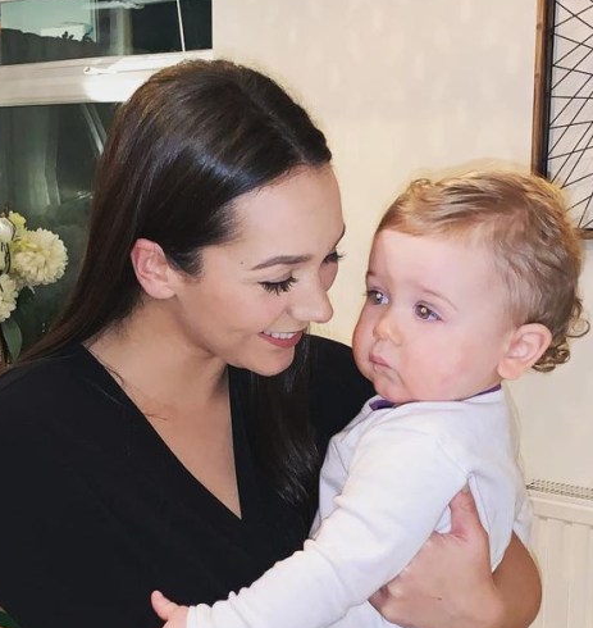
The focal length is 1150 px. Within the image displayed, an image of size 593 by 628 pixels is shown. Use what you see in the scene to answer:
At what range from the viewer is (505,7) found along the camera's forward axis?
2.32 metres

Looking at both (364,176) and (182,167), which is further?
(364,176)

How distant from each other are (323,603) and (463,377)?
31cm

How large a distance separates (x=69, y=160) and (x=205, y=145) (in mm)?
2282

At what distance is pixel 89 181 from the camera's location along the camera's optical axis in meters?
3.26

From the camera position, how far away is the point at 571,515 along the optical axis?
224 cm

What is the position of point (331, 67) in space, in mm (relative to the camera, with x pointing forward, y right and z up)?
(2557, 74, 533)

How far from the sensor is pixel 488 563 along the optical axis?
43.1 inches

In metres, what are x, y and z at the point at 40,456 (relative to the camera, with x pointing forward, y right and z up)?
(1.04, -0.24, -0.13)

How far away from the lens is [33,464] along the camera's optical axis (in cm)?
104

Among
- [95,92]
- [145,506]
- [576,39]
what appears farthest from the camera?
[95,92]

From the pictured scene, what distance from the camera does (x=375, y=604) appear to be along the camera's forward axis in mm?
1075

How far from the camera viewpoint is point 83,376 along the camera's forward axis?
1.12 m

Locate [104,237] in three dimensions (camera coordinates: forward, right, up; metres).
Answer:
(1.15, -0.19, 0.08)

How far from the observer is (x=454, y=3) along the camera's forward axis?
93.5 inches

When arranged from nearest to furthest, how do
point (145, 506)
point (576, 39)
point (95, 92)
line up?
point (145, 506), point (576, 39), point (95, 92)

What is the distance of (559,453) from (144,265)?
4.72 ft

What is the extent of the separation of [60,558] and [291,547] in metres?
0.25

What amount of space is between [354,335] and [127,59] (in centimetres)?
203

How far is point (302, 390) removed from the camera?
129 cm

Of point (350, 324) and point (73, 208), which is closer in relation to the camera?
point (350, 324)

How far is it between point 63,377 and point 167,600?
0.24 metres
